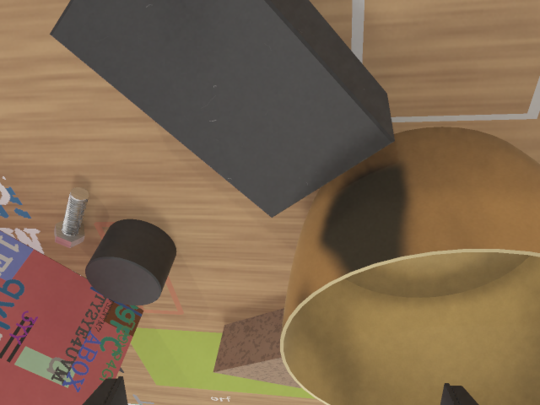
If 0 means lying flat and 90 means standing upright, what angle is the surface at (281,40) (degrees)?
around 0°
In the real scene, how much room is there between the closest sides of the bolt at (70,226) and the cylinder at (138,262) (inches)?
around 0.3 inches
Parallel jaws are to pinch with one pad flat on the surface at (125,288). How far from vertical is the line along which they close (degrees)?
around 0°
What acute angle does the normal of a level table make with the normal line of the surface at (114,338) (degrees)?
around 90°
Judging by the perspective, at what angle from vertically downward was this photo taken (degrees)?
around 42°
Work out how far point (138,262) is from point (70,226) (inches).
around 1.6 inches
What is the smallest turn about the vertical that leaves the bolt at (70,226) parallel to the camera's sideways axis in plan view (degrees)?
around 63°
